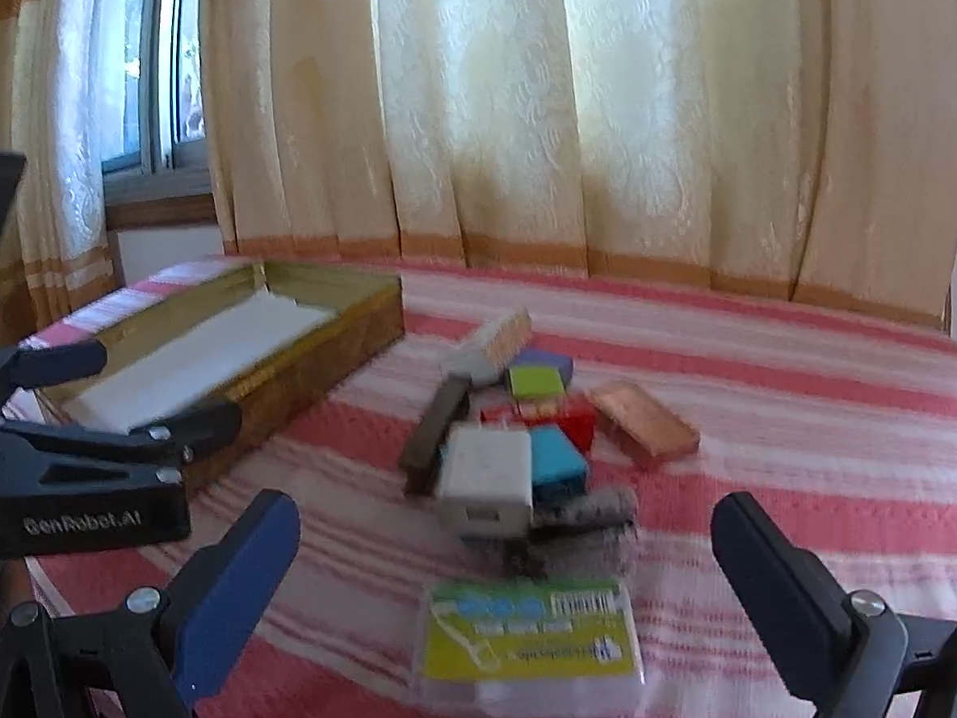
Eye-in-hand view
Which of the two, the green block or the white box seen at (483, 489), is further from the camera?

The green block is the farther one.

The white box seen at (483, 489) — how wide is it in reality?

3.5 cm or so.

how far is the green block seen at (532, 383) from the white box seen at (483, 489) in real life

Close to 12.5 cm.

